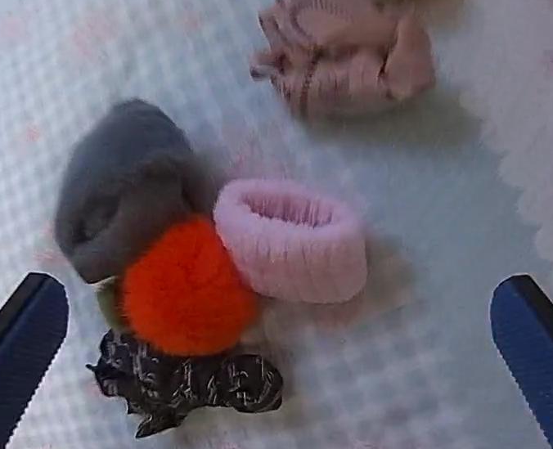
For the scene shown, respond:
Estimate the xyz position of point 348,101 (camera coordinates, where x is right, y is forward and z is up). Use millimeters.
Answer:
(34, 233, 58)

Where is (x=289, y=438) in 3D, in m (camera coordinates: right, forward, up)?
(0.007, 0.264, -0.121)

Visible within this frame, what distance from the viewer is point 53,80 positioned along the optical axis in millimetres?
346

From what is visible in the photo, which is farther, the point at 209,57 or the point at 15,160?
the point at 15,160

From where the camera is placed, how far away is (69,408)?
32.6 centimetres

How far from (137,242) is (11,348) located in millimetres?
161

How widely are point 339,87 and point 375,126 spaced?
0.117 ft

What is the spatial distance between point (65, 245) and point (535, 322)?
23.5cm

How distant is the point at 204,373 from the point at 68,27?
27.4cm

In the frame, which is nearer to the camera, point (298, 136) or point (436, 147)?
point (436, 147)

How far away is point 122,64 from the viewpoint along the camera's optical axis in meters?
0.321

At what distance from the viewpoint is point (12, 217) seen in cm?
35.6

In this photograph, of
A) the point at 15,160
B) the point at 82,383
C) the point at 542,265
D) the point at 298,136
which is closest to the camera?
the point at 542,265

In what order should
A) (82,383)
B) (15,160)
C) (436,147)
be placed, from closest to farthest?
1. (436,147)
2. (82,383)
3. (15,160)

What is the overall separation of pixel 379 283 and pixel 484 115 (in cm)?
10.0

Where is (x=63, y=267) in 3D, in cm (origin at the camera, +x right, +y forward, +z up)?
(-14.9, 33.3, -3.4)

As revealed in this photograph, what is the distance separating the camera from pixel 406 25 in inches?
8.26

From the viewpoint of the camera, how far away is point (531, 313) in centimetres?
9.5

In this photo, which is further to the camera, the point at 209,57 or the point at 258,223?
the point at 209,57

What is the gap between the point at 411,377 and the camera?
0.241 m

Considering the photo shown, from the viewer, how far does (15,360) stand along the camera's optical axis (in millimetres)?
89

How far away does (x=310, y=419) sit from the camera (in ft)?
0.853

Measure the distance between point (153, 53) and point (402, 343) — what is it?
23.5cm
